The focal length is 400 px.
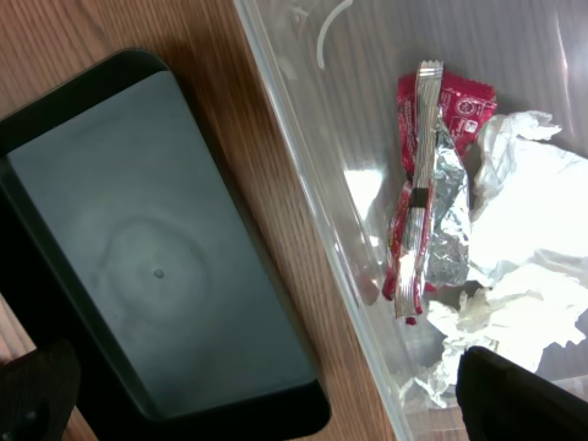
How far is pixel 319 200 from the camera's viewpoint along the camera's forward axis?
0.842 ft

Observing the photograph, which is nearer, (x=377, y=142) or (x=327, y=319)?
(x=377, y=142)

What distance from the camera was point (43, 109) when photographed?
231 mm

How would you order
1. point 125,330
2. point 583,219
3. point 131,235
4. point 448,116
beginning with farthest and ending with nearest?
point 125,330
point 131,235
point 583,219
point 448,116

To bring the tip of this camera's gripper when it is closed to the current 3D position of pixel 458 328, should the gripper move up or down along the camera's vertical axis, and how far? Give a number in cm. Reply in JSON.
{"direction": "down", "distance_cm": 3.3}

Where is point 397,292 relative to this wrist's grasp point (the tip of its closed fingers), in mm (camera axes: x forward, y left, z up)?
(113, -60, -3)

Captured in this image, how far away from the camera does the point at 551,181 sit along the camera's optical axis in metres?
0.214

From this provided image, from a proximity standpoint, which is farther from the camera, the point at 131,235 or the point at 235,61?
the point at 131,235

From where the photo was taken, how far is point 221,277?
0.289m

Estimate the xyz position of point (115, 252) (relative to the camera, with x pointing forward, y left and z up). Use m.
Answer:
(0.291, 0.134, -0.024)

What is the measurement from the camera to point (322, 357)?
302 mm

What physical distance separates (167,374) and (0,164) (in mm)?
205

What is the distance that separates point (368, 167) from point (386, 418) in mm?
199

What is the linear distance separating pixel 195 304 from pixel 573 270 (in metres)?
0.244

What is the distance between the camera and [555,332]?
23.7 cm

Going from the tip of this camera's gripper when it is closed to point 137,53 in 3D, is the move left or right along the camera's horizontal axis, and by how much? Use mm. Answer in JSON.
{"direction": "left", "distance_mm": 78}

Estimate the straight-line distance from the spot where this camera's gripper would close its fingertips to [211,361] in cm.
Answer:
23.8

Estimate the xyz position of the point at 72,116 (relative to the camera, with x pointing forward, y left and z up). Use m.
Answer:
(0.260, 0.150, 0.070)

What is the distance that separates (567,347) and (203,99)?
0.293m

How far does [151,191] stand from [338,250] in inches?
5.34

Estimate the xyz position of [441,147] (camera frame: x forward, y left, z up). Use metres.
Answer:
(0.197, -0.071, 0.035)

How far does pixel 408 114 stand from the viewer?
21.4 cm

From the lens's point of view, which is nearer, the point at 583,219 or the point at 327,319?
the point at 583,219

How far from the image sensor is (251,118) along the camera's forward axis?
0.253 metres

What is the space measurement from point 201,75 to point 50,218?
6.25 inches

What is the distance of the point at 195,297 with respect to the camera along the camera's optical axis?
0.296 m

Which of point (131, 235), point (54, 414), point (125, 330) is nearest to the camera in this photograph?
point (54, 414)
